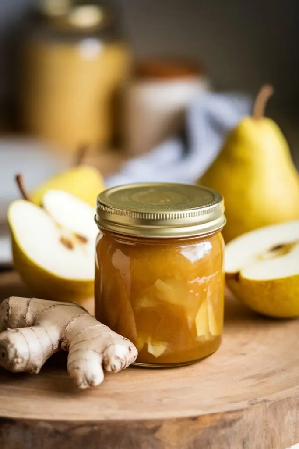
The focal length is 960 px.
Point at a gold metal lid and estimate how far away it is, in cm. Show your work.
Pixel: (160, 210)
Edge pixels: (96, 208), (223, 211)
Apparent size = √((223 - 96)² + (211 - 208)²) = 127 px
Real size ≈ 6.3 cm
Distance = focal length · real size / apparent size = 960 · 6.3 / 127 = 47.6 cm
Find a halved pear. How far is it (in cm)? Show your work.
Pixel: (55, 246)
Edge pixels: (45, 194), (70, 301)
Apparent size = √((70 - 45)² + (301 - 194)²) = 110 px
Real size ≈ 6.3 cm
Distance = focal length · real size / apparent size = 960 · 6.3 / 110 = 55.0 cm
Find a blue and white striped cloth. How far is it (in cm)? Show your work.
Pixel: (195, 146)
Edge pixels: (108, 186), (247, 97)
Apparent size = √((247 - 108)² + (186 - 97)²) = 165 px
Real size ≈ 14.9 cm
Distance = focal length · real size / apparent size = 960 · 14.9 / 165 = 86.7 cm
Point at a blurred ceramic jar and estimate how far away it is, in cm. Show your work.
Pixel: (160, 101)
Edge pixels: (128, 151), (185, 62)
Apparent size = √((185 - 128)² + (151 - 62)²) = 106 px
Real size ≈ 10.0 cm
Distance = focal length · real size / apparent size = 960 · 10.0 / 106 = 90.6 cm
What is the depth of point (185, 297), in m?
0.478
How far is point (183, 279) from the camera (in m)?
0.475
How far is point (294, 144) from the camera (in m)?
0.881
